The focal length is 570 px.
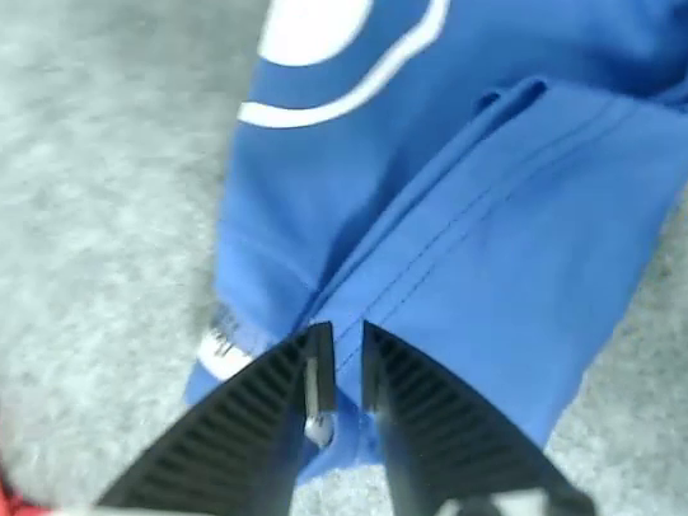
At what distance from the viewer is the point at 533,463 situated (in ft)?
0.284

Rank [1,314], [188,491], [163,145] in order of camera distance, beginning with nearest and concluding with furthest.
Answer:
[188,491], [163,145], [1,314]

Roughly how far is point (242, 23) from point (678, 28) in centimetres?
11.7

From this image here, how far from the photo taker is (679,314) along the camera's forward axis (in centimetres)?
18.0

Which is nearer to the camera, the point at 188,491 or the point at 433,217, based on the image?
the point at 188,491

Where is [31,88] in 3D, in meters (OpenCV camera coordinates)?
(-0.093, -0.050, 0.173)

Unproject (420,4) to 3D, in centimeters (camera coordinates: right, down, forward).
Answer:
(2.0, -6.6, 14.8)

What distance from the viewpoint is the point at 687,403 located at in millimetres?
190

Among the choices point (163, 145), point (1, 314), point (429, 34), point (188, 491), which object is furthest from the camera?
point (1, 314)

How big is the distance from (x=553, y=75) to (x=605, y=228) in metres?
0.046

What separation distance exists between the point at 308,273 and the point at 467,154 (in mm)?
57

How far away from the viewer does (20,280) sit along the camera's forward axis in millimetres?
200

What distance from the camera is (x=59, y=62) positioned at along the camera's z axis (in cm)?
16.9

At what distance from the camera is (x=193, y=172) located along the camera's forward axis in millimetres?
178

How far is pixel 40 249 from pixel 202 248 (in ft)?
0.180

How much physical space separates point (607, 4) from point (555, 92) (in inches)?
1.05

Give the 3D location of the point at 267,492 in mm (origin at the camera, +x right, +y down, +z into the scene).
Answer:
(-12, 36, 90)

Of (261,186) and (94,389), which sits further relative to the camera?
(94,389)

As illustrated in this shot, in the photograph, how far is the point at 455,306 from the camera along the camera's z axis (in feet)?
0.567

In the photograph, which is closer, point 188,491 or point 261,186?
point 188,491

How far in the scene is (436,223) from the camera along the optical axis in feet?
0.530

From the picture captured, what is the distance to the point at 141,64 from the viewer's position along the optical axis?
16.7cm

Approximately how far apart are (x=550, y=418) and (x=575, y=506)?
0.370 feet
